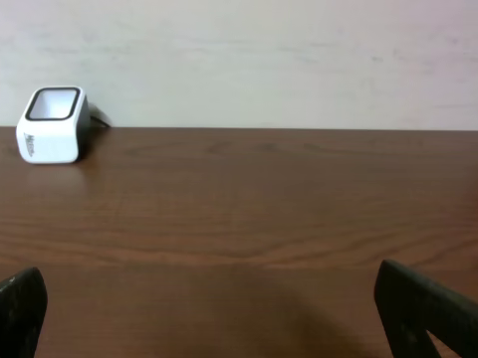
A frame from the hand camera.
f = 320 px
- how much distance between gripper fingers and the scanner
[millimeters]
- 436 mm
